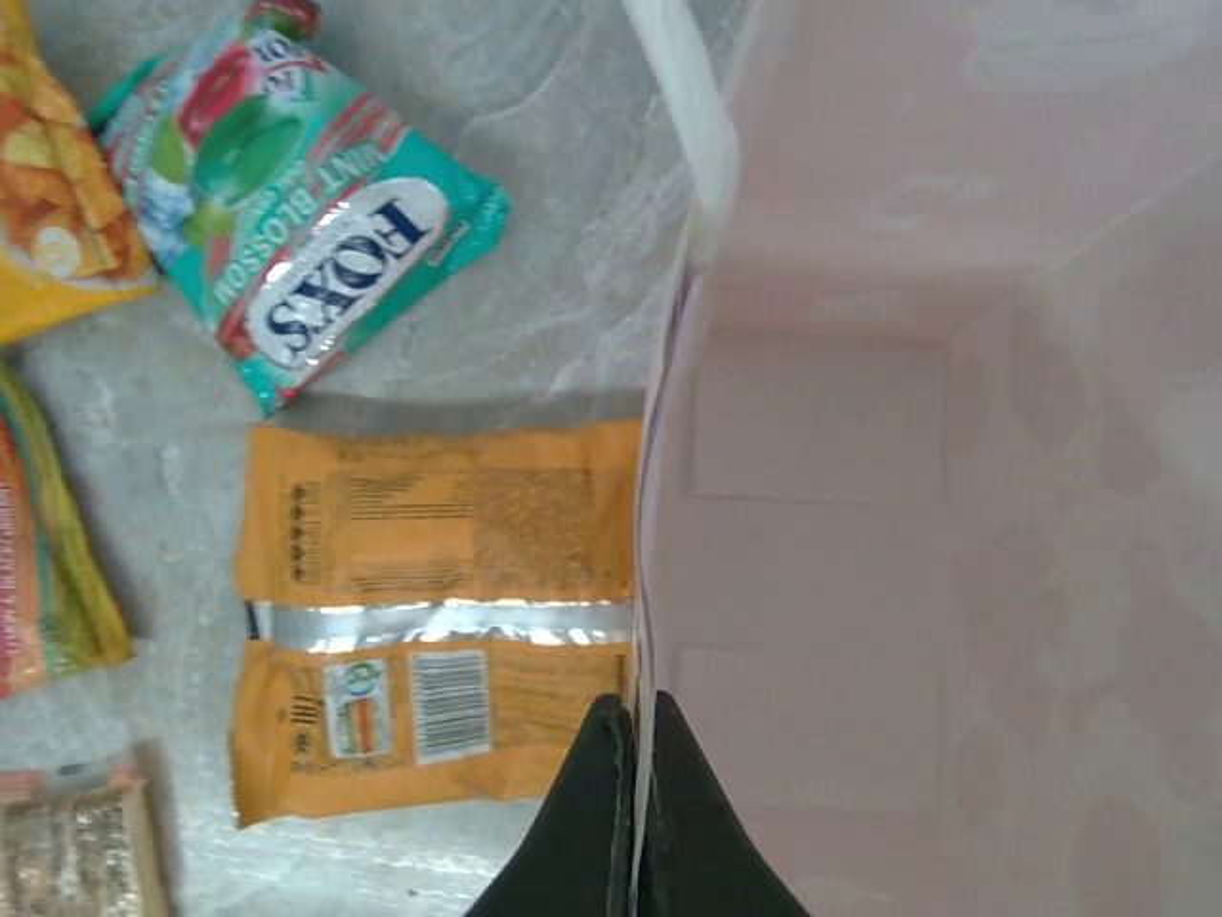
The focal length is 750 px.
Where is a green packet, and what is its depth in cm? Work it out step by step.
Position in the image: (291, 201)
Opposite edges: (192, 45), (394, 315)
Apparent size = √((394 - 192)² + (315 - 45)²) = 337 px
True size ≈ 13.0 cm
Depth = focal length × true size / apparent size = 750 × 13.0 / 337 = 28.9 cm
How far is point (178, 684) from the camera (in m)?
0.315
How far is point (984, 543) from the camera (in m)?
0.287
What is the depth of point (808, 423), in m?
0.305
